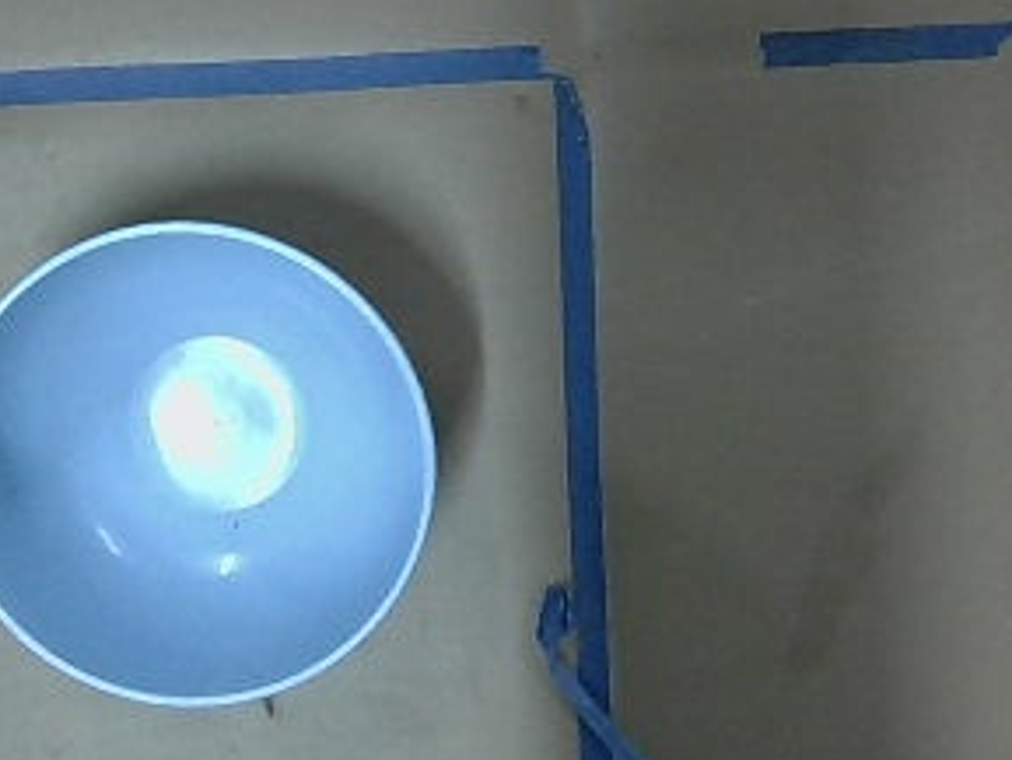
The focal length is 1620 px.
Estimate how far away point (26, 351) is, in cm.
45.7
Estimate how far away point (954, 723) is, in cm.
50.3
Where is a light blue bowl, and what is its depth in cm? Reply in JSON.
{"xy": [183, 432], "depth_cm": 49.1}
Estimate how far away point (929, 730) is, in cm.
50.4
